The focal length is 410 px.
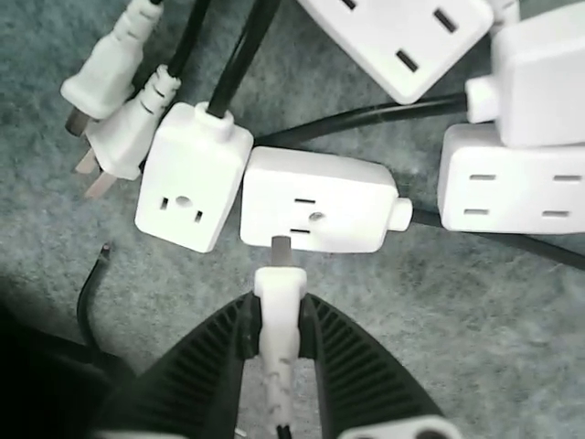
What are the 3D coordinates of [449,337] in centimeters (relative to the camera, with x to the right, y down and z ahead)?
(6.6, 5.3, 18.6)

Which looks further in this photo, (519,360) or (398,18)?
(519,360)

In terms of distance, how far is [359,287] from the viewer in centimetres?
18.0

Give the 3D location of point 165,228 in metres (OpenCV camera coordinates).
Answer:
(-0.051, 0.003, 0.153)

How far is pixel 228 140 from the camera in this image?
5.23 inches

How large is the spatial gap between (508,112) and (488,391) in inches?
5.79

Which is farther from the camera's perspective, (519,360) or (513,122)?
(519,360)

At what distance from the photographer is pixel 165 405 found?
0.266ft

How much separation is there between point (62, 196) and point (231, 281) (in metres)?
0.083

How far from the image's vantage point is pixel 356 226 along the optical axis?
0.144 m

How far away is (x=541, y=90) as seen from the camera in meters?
0.107

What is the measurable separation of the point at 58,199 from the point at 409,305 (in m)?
0.163

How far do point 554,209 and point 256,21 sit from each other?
0.106 m

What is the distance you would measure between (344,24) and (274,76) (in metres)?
0.031

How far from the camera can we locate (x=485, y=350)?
0.186 meters

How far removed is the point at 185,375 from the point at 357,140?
0.303 ft

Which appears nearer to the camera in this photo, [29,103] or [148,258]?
[29,103]

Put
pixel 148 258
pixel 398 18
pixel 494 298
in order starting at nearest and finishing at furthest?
pixel 398 18, pixel 494 298, pixel 148 258

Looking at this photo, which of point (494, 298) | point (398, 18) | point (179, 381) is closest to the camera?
point (179, 381)

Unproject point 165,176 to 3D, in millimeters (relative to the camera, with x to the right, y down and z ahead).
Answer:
(-46, -15, 140)

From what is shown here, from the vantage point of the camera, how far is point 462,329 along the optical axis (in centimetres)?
18.2

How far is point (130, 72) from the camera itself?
0.439 ft

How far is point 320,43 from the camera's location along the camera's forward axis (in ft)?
0.416
